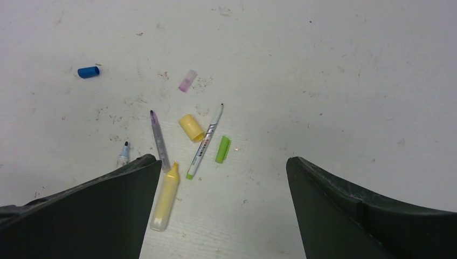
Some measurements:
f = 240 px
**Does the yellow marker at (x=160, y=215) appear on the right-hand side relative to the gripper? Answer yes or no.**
no

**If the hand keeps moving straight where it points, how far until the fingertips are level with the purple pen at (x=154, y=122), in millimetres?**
about 173mm

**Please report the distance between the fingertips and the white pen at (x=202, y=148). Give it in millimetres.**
about 221mm

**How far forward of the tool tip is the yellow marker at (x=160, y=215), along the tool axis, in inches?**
about 1.7in

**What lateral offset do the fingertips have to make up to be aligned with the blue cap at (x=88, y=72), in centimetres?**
left: 23.7cm

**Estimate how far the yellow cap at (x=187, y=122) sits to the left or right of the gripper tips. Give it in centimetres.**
left: 5.8cm

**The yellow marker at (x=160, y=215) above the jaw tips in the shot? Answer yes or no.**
no

